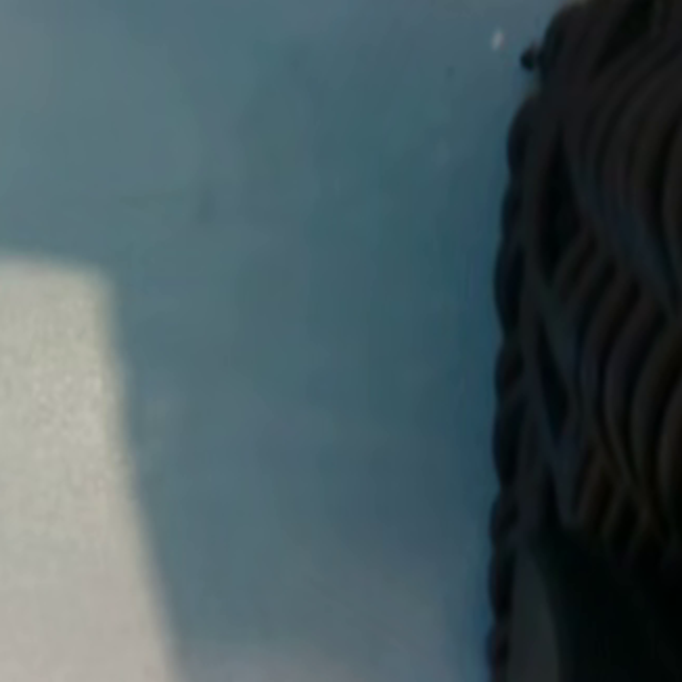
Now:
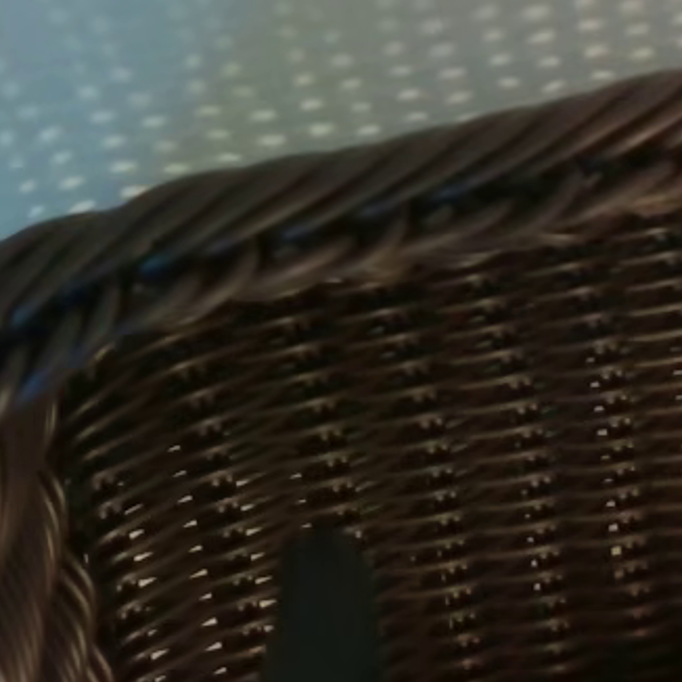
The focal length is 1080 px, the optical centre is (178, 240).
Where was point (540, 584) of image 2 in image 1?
out of view
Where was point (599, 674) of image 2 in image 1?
out of view
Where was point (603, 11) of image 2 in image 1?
out of view
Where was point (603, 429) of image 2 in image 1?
out of view
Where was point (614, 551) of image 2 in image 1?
out of view
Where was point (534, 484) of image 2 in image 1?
out of view
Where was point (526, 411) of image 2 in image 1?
out of view
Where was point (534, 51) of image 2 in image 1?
out of view
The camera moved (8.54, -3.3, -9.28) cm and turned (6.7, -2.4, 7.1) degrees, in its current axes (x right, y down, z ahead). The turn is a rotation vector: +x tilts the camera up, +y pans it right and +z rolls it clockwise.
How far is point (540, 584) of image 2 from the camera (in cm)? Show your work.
Match in image 1: out of view, so can't triangulate
Estimated depth ≈ 27.4 cm
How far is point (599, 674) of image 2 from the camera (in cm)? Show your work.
Match in image 1: out of view, so can't triangulate
Estimated depth ≈ 28.3 cm
